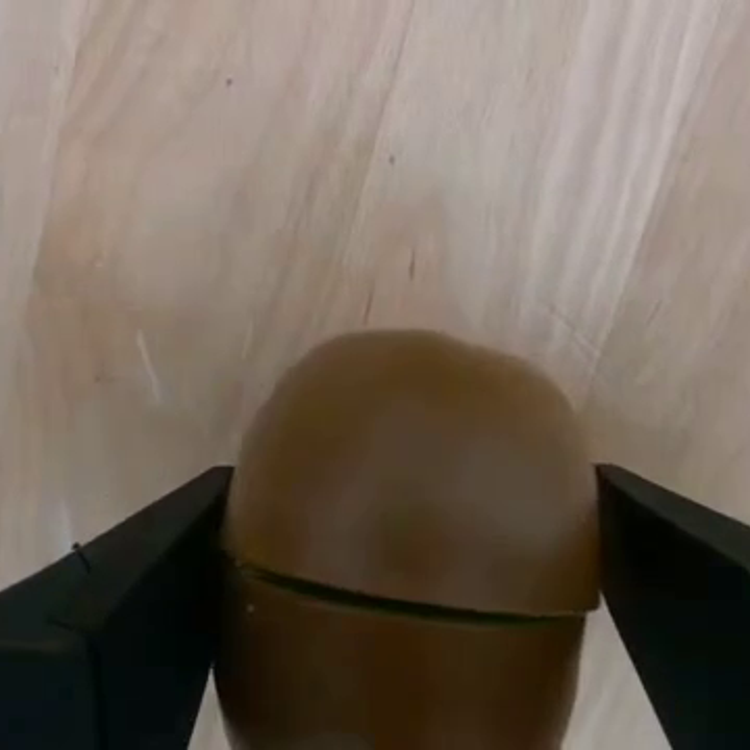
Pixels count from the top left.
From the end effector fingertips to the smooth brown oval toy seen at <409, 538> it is 31 millimeters.
